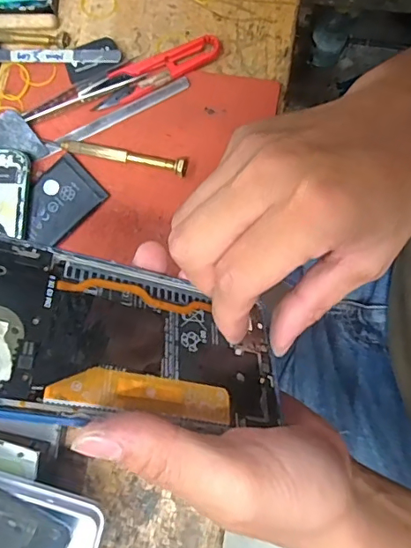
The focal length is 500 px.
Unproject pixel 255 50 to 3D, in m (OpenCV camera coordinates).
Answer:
(0.037, -0.168, 0.356)

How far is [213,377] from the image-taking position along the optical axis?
0.758 ft

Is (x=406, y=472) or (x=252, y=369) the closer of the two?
(x=252, y=369)

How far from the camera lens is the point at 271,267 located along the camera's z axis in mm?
197

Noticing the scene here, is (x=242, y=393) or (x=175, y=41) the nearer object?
(x=242, y=393)

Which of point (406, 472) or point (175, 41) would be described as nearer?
point (175, 41)

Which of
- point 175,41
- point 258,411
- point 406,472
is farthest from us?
point 406,472

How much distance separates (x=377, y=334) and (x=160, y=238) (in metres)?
0.230

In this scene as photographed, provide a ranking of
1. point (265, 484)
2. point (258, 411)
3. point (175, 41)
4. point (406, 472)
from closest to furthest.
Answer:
point (265, 484)
point (258, 411)
point (175, 41)
point (406, 472)

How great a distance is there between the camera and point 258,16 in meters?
0.356

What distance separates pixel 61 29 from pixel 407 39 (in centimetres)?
77.1

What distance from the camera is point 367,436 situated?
18.98 inches

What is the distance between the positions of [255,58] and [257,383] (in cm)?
24.0

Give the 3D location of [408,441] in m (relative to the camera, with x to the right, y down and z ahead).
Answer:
(0.182, 0.147, 0.463)

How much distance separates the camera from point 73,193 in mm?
348

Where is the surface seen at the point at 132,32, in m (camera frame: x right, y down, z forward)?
(-0.055, -0.186, 0.364)

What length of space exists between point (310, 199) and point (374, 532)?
0.150 meters

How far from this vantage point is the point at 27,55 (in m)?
0.354

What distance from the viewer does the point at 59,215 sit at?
0.349 m

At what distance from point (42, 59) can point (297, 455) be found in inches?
12.39

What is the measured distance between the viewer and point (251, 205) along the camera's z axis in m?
0.199

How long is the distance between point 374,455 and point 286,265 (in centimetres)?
35.0

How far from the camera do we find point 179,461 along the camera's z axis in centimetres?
18.8
